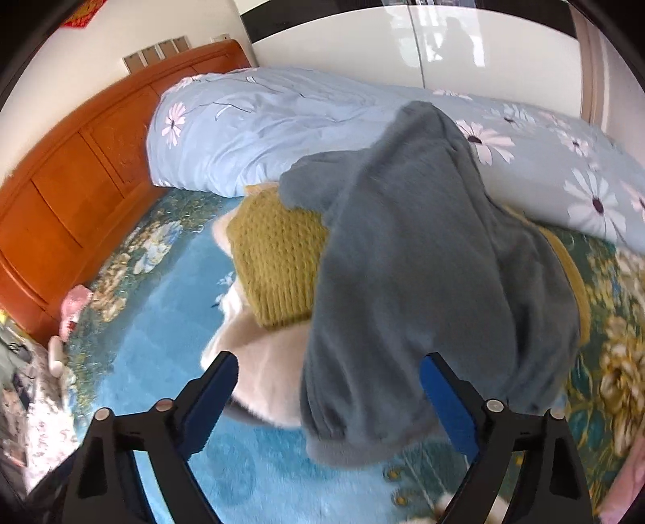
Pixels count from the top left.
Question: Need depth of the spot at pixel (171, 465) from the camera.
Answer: Around 4.0 cm.

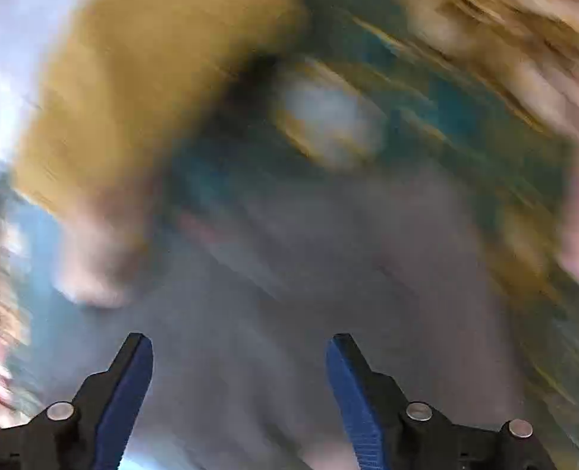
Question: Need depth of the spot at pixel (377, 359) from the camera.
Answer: Around 25.4 cm.

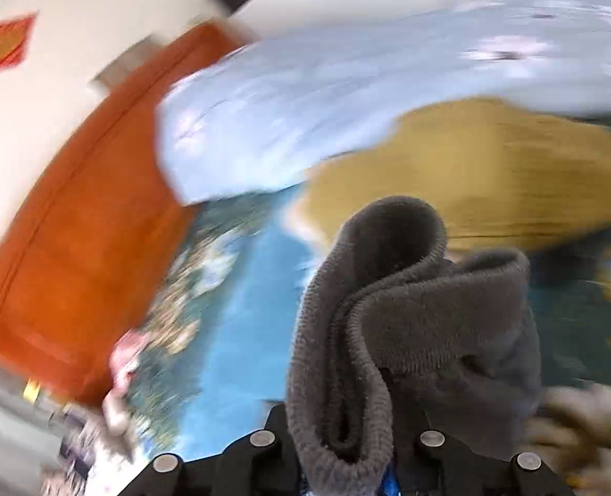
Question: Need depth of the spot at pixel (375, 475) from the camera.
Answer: Around 5.9 cm.

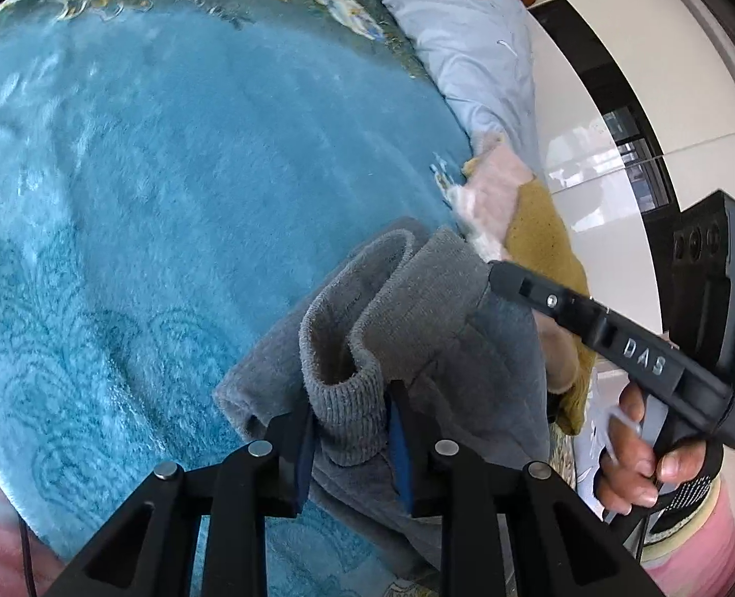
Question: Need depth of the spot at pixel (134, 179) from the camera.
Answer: Around 11.5 cm.

